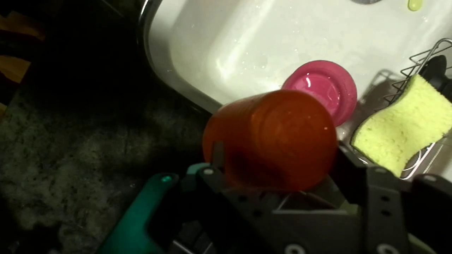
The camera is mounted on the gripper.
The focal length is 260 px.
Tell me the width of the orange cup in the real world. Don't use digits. Two inches
